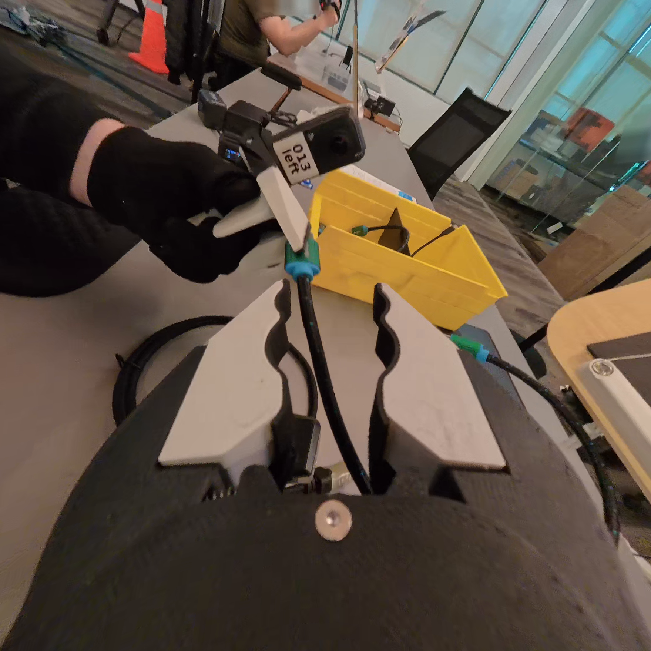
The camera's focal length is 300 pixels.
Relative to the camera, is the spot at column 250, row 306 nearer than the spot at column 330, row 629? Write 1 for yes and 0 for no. 0
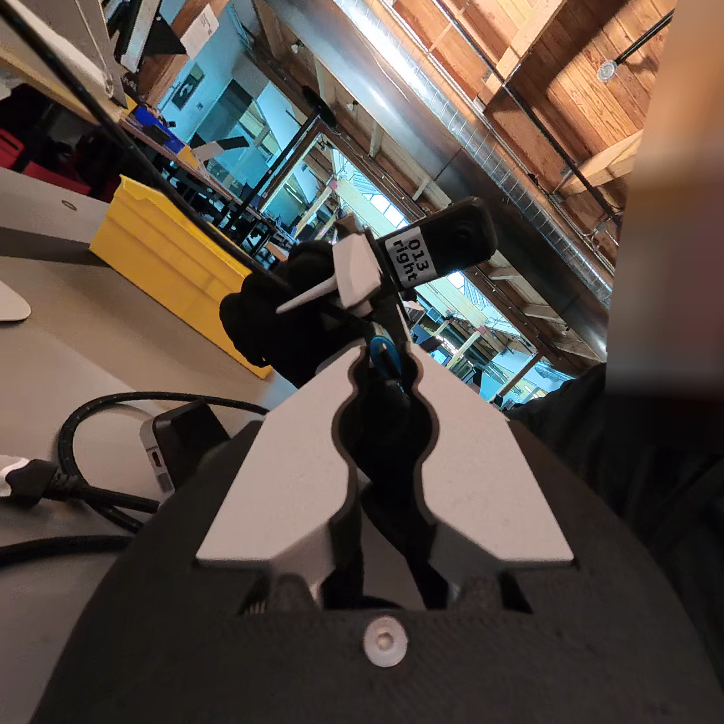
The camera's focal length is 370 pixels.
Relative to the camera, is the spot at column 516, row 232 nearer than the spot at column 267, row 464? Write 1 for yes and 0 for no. 0
